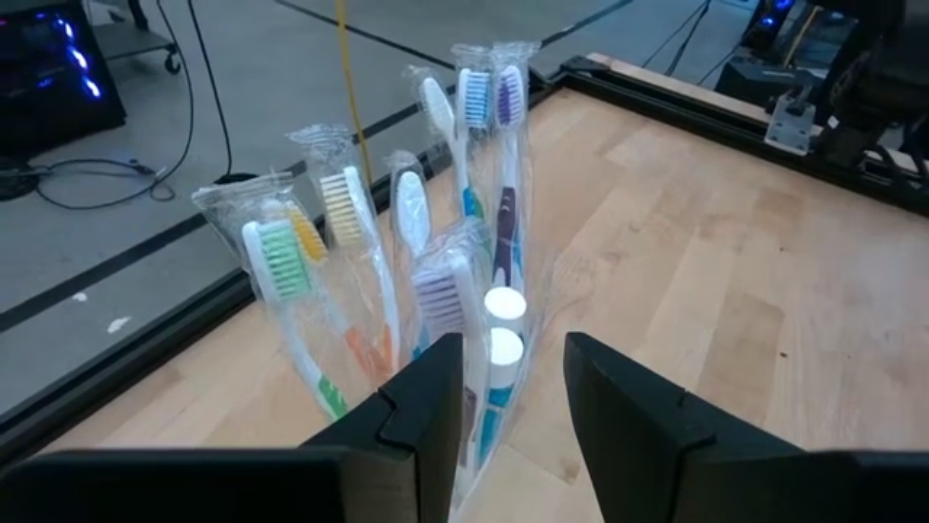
To find the white cap at (504, 302) in the image after spotting the toothbrush at (272, 244), should I look left or right?
right
A person faces the camera. To push the white cap at (504, 302) toward the toothbrush at (272, 244), which way should they slide it, their left or right?
right
